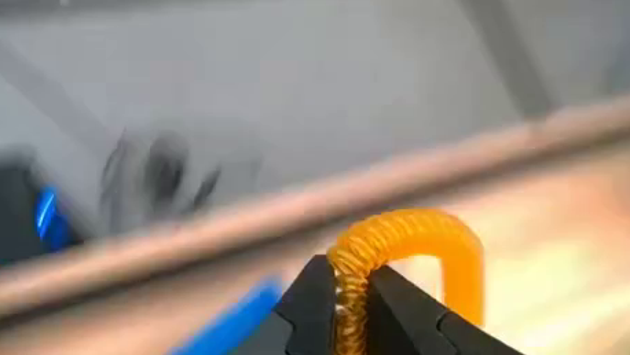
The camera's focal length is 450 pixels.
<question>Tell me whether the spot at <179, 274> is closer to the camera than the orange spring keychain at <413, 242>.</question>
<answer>Nope.</answer>
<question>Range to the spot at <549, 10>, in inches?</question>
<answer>Approximately 75.2 inches.</answer>
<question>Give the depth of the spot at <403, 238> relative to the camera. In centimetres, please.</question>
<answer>Its depth is about 10.0 centimetres.</answer>
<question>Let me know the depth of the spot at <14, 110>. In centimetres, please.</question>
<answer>Looks like 122.4 centimetres.</answer>
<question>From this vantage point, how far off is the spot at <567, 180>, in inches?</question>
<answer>Depth: 18.6 inches.</answer>
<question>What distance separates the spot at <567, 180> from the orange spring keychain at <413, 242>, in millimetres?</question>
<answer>Roughly 444 millimetres.</answer>
